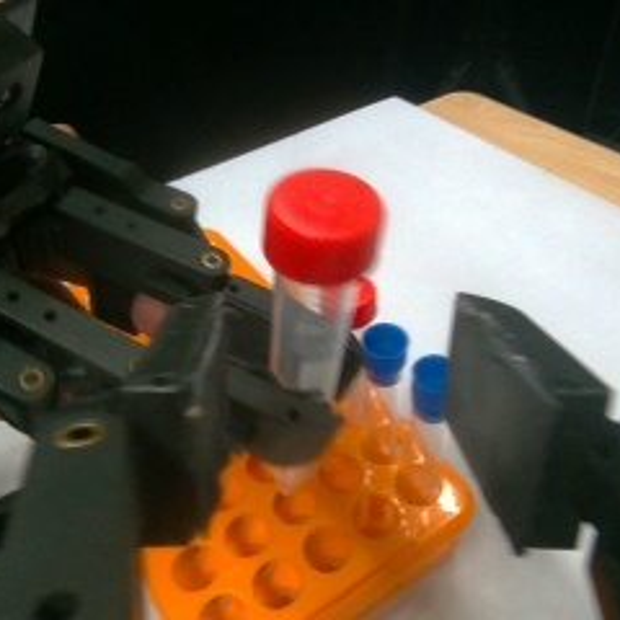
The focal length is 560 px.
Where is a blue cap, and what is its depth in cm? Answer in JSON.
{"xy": [386, 339], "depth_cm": 19.4}
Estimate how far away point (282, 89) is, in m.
1.214
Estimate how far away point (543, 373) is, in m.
0.077
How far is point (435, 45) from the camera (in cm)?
147.3
